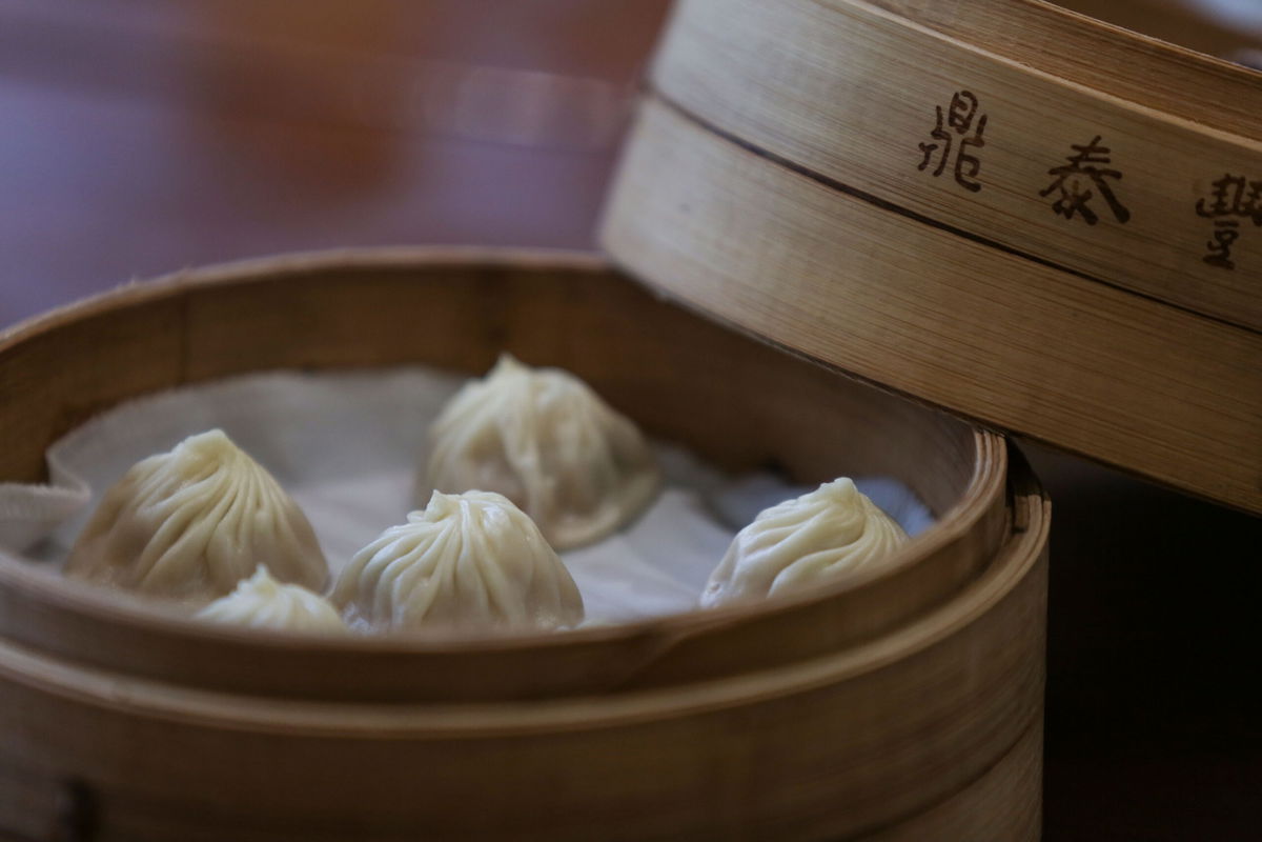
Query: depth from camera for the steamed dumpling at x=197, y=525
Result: The camera's distance to the steamed dumpling at x=197, y=525 comes out to 425 mm.
